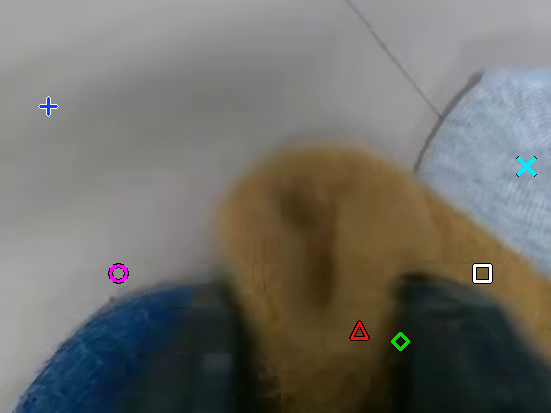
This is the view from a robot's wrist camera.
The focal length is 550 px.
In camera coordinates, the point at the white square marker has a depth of 10.7 cm.
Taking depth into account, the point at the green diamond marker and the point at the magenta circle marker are 6.0 cm apart.
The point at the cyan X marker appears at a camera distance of 13.4 cm.
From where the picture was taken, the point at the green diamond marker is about 7.8 cm away.
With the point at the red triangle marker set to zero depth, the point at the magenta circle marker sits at 3.0 cm.
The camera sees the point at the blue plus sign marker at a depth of 11.8 cm.
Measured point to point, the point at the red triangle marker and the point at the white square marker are 3.9 cm apart.
